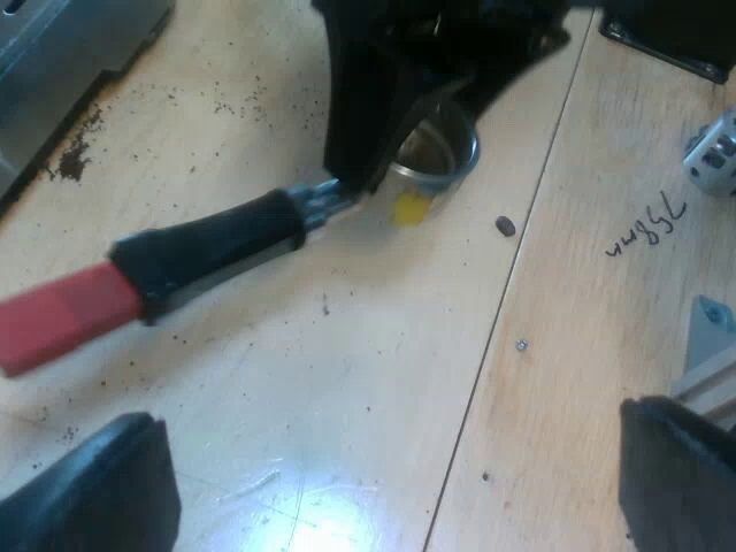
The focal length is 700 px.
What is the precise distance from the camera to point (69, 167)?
1.154 feet

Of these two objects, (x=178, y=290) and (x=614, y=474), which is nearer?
(x=178, y=290)

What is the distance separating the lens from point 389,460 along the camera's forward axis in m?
0.314

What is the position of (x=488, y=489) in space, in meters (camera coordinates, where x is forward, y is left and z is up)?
(0.316, -0.050, -0.088)

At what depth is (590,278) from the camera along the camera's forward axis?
0.381m

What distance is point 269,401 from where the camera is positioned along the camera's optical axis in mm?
316

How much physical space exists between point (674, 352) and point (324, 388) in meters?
0.186

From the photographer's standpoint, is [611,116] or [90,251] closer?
[90,251]

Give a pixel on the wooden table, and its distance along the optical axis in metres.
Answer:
(345,391), 0.325 metres

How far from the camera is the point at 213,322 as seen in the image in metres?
0.329

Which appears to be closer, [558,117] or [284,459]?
[284,459]

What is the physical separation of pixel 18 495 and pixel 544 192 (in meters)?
0.354

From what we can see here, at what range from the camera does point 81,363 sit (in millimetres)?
307

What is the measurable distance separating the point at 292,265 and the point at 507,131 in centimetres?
16.2

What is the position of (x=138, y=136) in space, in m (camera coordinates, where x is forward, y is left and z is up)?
(0.368, 0.125, 0.083)

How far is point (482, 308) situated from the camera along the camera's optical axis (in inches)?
14.17

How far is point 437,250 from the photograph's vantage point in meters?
0.372

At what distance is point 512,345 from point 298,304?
0.110 meters
